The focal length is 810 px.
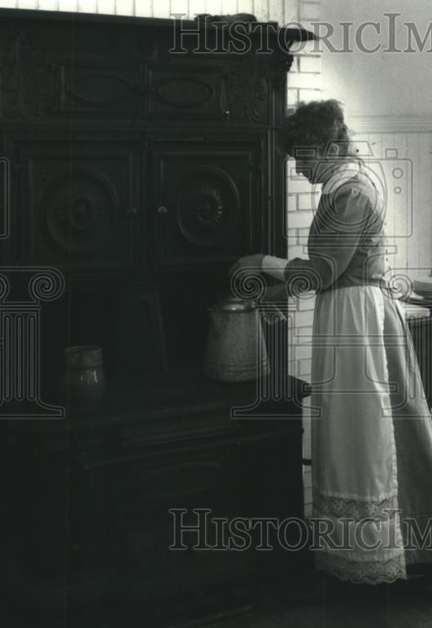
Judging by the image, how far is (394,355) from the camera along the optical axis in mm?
2915

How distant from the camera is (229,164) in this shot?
2908 millimetres

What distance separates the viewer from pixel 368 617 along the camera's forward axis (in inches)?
116

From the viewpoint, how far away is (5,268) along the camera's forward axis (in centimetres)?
270

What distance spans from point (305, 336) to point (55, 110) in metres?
1.20

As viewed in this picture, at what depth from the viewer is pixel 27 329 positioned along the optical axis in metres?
2.67

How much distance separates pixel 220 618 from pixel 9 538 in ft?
2.61

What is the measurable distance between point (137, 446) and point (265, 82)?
1.39m

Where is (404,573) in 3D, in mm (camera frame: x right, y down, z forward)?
(689, 948, 2968)

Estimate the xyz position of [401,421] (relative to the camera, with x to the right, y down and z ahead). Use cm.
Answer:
(68, 40, 298)

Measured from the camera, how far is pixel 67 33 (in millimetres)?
2667

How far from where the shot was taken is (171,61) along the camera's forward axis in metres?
2.83

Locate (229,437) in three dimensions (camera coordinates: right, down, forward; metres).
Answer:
(0.05, 0.44, 2.89)

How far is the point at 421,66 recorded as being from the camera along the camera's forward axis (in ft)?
8.66

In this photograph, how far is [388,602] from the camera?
3023mm

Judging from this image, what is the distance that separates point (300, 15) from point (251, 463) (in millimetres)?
1630

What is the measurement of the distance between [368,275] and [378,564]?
3.40 feet

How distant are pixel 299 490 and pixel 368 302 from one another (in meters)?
0.75
